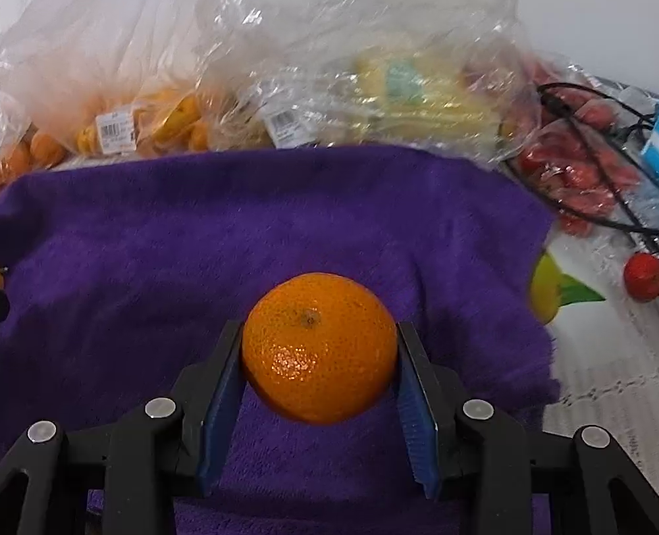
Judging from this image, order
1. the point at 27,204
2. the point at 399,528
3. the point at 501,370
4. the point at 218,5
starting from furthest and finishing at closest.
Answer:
the point at 27,204 → the point at 218,5 → the point at 501,370 → the point at 399,528

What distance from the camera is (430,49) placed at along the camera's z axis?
18.1 centimetres

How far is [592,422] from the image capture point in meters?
0.14

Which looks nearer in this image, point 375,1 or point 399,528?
point 399,528

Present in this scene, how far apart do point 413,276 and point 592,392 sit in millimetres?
107

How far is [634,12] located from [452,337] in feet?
1.35

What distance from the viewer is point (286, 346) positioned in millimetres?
102

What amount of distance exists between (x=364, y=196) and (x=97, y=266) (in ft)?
0.57

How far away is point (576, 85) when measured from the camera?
0.823 ft

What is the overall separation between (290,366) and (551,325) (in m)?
0.14

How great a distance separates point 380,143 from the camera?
0.780 ft

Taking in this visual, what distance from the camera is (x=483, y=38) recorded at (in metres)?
0.16

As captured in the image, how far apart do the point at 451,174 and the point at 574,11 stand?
27.9cm

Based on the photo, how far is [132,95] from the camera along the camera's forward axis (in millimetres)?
274

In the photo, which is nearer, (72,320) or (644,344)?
(644,344)

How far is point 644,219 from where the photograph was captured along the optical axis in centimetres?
18.6

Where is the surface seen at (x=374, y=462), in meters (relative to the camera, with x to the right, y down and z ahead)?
(0.017, 0.076, 0.144)

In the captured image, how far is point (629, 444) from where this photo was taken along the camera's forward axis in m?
0.13

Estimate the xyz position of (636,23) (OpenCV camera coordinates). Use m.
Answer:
(0.331, -0.246, 0.277)

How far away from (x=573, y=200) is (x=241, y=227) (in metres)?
0.20

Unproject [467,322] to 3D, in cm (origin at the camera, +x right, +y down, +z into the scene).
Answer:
(5.4, 2.2, 15.1)

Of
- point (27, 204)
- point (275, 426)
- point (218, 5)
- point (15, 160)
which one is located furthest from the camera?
point (15, 160)

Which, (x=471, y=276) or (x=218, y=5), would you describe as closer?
(x=471, y=276)
